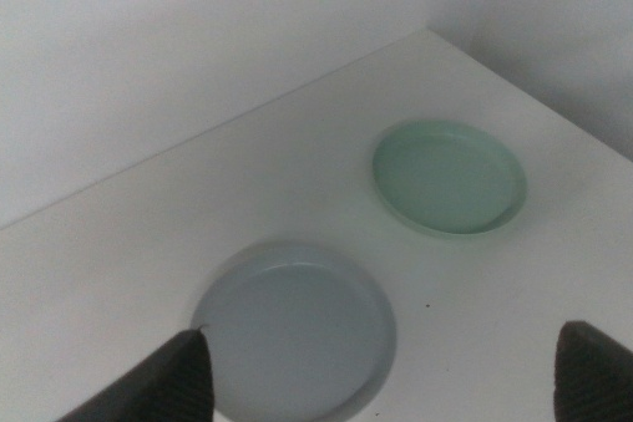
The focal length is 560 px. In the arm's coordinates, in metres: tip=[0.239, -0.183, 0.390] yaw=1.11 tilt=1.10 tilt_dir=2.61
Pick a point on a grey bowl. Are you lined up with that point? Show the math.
Grey bowl: pixel (295, 336)
Spot straight below the gripper: below the image
Error right in the image ≈ -0.027 m
Error up in the image ≈ 0.212 m
Image right, in the arm's axes = (cos(yaw), sin(yaw)) = (cos(1.11), sin(1.11)) = (0.445, 0.896)
Image up, in the arm's axes = (-sin(yaw), cos(yaw)) = (-0.896, 0.445)
Move = error right × image right + error up × image up = -0.027 × (0.445, 0.896) + 0.212 × (-0.896, 0.445) = (-0.202, 0.070) m
Goal = tip + move = (0.239, -0.183) + (-0.202, 0.070) = (0.037, -0.113) m
Distance to move = √((-0.202)² + 0.070²) = 0.214 m
Lined up (within 0.02 m)? 0.214 ≥ 0.02, so no
